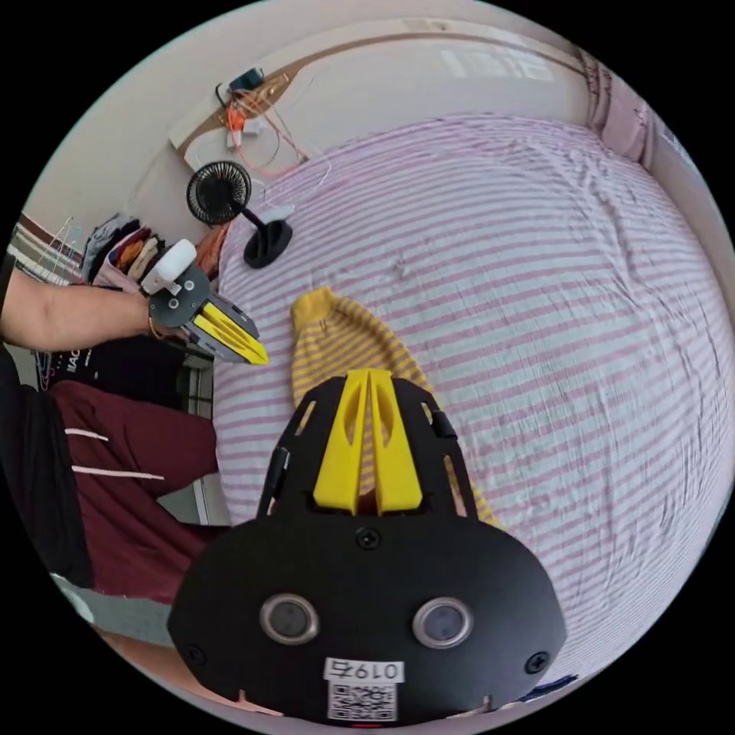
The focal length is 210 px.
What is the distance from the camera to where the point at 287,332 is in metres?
0.538

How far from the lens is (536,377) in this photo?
0.328 metres

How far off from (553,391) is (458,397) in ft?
0.620

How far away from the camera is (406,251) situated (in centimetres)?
46.0

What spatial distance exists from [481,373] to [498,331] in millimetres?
90

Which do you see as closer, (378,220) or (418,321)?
(418,321)

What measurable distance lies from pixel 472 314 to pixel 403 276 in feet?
0.574

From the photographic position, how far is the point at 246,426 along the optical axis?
20.62 inches

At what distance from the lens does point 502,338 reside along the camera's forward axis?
362mm

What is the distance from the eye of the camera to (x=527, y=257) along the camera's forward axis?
1.187 feet

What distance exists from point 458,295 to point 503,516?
44.2cm

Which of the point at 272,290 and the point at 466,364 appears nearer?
the point at 466,364

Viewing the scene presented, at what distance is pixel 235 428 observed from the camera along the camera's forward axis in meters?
0.536

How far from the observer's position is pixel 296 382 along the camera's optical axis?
466 mm

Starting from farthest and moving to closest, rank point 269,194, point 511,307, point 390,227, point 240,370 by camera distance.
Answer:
point 269,194 > point 240,370 > point 390,227 > point 511,307

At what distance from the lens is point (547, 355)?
12.80 inches

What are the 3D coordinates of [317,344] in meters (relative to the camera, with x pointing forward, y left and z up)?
(0.486, 0.127, 0.070)

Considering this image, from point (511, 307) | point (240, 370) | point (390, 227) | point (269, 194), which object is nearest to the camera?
point (511, 307)

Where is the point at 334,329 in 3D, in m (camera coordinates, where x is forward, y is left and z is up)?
(0.483, 0.086, 0.103)

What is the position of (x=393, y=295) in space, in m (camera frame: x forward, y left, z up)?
(0.451, -0.048, 0.174)

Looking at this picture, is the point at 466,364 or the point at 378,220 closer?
the point at 466,364

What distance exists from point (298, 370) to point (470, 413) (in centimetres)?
37.4

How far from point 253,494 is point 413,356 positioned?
1.795ft
